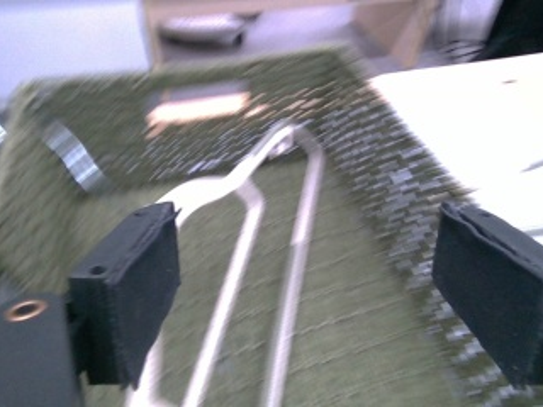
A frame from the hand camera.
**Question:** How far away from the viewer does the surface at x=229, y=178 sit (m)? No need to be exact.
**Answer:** roughly 0.37m

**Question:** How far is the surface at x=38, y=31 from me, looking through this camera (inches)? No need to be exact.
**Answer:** roughly 46in

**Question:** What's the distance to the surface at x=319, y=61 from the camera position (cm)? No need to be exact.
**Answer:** roughly 32cm

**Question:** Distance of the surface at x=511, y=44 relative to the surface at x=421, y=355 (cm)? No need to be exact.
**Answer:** roughly 153cm

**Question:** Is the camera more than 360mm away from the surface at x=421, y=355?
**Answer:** no

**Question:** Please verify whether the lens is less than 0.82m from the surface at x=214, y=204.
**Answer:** yes

